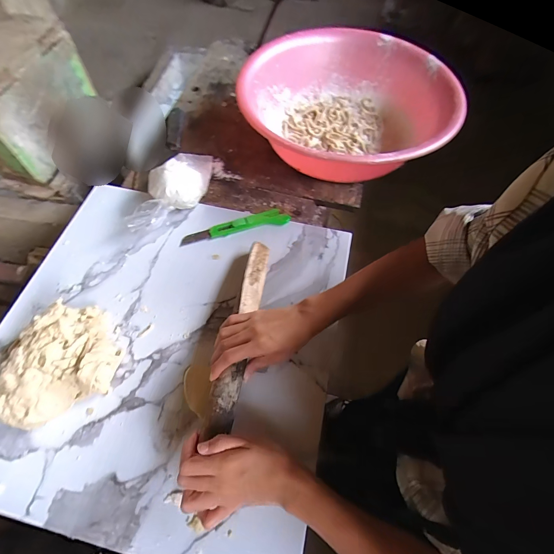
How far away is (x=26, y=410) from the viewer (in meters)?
0.374

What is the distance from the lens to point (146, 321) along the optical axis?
0.465m

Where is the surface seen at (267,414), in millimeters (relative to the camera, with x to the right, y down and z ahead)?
(-13, 183, 408)

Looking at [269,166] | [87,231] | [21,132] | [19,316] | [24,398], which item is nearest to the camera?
[24,398]

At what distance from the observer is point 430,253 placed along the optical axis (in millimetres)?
369

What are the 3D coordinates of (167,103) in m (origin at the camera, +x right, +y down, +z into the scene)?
(-0.691, -1.097, 1.937)

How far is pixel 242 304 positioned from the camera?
437mm

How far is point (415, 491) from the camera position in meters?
0.400

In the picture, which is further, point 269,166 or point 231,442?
point 269,166

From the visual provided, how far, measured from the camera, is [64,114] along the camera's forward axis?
84.1 centimetres

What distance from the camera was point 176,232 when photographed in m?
0.543

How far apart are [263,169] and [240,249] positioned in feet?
0.655

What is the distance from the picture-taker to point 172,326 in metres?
0.462

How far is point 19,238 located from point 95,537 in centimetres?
86.6

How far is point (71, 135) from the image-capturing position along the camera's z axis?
0.870 metres

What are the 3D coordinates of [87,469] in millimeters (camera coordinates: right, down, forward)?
(-234, 237, 378)

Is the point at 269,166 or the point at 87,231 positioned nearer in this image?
the point at 87,231

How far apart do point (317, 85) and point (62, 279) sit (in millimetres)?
667

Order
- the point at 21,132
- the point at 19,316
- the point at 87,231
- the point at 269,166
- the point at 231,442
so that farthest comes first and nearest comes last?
the point at 21,132 > the point at 269,166 > the point at 87,231 > the point at 19,316 > the point at 231,442

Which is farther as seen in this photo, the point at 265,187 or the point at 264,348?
the point at 265,187

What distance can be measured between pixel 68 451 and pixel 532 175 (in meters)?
0.566

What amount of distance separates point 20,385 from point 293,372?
0.342 m

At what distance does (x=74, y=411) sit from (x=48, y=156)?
2.347 ft
